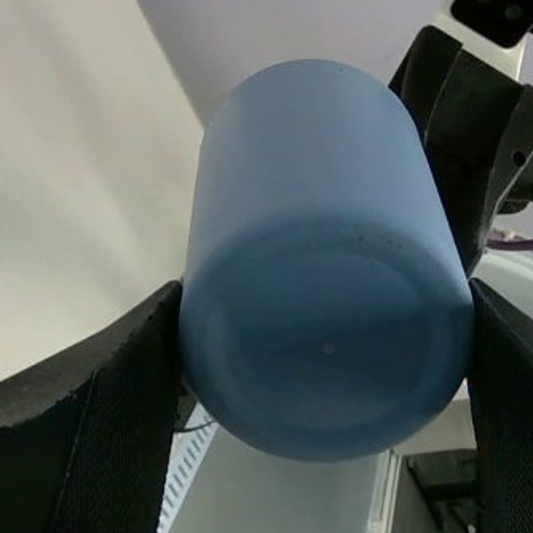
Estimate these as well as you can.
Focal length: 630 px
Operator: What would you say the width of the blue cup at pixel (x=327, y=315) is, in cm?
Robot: That'd be about 5.8 cm.
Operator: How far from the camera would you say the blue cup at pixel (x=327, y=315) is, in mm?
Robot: About 126 mm.
